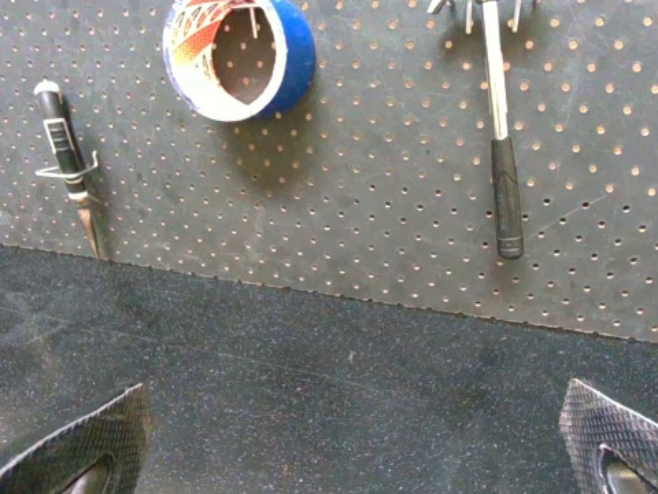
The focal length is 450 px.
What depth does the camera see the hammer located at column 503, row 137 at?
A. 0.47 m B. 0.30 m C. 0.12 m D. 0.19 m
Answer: B
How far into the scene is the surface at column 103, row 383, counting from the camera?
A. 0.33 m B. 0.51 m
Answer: A
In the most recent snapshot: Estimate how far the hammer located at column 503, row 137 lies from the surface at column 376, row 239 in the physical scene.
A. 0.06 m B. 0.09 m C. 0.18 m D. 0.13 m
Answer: D
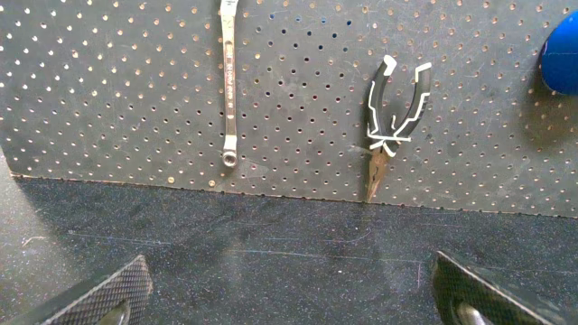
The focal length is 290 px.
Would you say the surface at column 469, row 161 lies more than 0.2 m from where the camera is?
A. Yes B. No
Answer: A
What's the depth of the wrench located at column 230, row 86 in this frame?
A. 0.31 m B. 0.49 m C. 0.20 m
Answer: A
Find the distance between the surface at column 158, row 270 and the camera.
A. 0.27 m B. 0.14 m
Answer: A
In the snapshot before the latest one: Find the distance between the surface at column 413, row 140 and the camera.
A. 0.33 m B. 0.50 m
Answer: A
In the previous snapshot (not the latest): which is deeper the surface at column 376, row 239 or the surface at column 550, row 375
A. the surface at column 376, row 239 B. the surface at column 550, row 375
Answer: A
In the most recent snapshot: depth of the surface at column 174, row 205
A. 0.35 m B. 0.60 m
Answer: A
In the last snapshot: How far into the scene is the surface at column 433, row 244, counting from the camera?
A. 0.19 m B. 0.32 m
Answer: B
